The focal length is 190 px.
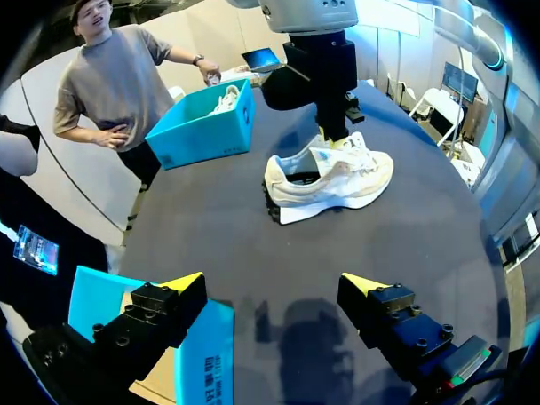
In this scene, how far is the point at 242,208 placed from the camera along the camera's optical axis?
0.401m

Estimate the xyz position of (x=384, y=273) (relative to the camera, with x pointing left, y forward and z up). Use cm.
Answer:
(-19.3, 25.9, -12.1)

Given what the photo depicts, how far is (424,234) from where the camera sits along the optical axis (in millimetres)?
279

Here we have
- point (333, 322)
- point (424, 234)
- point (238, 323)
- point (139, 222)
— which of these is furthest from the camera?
point (139, 222)

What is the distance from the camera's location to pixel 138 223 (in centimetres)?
43.7

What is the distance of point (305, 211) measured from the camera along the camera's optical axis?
34.1 centimetres

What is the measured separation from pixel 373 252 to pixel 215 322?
277 mm

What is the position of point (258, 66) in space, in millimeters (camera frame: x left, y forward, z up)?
(121, 1566, 1406)

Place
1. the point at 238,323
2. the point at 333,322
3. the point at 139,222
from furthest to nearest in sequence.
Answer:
1. the point at 139,222
2. the point at 238,323
3. the point at 333,322

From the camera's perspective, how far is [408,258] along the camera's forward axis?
0.261m

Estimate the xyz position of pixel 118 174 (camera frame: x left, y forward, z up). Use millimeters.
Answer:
(1474, 1377, 277)

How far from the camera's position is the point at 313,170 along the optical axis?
1.199 feet

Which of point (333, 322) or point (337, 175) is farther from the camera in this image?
point (337, 175)

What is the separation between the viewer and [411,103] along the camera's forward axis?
130.9cm

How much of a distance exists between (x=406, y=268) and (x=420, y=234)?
86mm

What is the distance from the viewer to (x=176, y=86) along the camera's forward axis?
6.332ft

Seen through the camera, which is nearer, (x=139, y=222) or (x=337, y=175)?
(x=337, y=175)

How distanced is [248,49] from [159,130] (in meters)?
2.098

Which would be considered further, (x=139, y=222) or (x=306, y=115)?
(x=306, y=115)

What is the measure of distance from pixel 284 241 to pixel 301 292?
0.100m

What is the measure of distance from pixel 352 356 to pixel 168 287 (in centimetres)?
27.9

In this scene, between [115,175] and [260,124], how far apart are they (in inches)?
63.45

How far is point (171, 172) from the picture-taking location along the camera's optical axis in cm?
54.5
